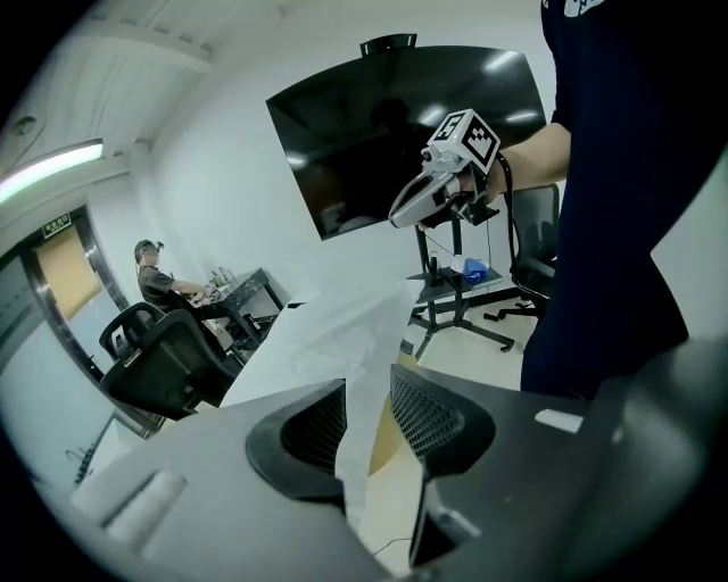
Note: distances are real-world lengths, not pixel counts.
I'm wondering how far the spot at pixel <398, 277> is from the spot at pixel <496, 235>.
81.4 cm
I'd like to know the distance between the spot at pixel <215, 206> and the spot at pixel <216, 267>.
68.4 cm
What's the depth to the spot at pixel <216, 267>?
151.1 cm
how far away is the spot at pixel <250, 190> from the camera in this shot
107.7 cm
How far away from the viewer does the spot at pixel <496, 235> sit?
105.4 cm
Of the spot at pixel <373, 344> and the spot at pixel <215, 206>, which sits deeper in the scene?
The spot at pixel <215, 206>
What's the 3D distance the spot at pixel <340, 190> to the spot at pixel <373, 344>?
62.6 cm
